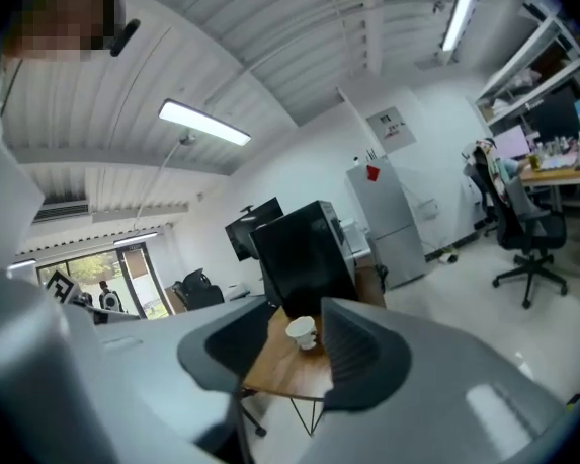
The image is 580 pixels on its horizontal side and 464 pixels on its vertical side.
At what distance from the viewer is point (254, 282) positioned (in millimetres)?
3051

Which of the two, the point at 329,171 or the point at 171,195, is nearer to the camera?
the point at 329,171

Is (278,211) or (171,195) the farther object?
(171,195)

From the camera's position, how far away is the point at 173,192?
9.553 feet

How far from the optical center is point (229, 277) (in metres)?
3.348

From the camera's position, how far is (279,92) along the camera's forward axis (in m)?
1.602

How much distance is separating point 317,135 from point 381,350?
2647mm

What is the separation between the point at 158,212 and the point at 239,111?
3.129 m

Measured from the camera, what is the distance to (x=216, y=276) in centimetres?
354.6

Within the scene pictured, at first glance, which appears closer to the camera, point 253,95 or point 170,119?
point 170,119

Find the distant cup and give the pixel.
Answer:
[302,332]

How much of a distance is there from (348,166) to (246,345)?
2.361 metres

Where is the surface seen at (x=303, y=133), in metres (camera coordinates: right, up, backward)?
(0.215, 1.624, -2.223)

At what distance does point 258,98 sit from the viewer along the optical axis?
1.573 metres

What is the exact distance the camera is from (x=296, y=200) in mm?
2436

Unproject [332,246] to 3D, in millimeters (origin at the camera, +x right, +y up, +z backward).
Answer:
(167, -58, -583)

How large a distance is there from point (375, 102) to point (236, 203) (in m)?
2.952

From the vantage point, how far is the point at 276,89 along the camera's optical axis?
1.537 metres
